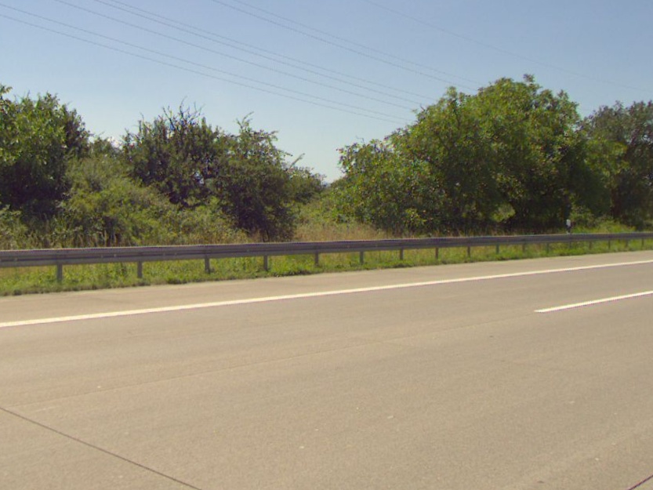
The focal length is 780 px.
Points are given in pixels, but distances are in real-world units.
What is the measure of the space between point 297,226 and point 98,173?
12221 mm

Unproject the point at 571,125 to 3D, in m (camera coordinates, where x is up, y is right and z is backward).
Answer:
(6.90, 14.11, -50.09)

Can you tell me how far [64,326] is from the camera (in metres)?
9.48

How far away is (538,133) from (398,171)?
10.7 metres

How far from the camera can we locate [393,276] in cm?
1843

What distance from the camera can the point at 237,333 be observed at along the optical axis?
30.6 ft

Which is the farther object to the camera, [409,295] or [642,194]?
[642,194]

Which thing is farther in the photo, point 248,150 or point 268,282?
point 248,150

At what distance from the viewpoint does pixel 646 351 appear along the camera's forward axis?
362 inches

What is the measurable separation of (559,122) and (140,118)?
27547 mm

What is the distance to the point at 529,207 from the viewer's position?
1974 inches

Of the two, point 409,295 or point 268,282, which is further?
point 268,282

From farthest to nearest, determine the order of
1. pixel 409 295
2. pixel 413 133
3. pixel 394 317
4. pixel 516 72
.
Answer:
pixel 516 72
pixel 413 133
pixel 409 295
pixel 394 317

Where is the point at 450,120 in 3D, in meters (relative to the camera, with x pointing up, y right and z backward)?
(6.07, 5.99, -41.08)

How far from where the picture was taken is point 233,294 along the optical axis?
13677 millimetres

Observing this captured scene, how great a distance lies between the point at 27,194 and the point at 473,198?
30055 millimetres

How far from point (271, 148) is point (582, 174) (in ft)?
78.5

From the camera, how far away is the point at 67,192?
2442 centimetres

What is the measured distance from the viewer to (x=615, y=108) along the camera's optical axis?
198 feet

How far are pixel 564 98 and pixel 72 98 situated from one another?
112 feet

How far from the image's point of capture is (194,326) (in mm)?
9810

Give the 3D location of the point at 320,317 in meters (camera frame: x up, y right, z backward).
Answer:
(-0.95, -0.11, -10.81)

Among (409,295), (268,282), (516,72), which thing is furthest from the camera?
(516,72)
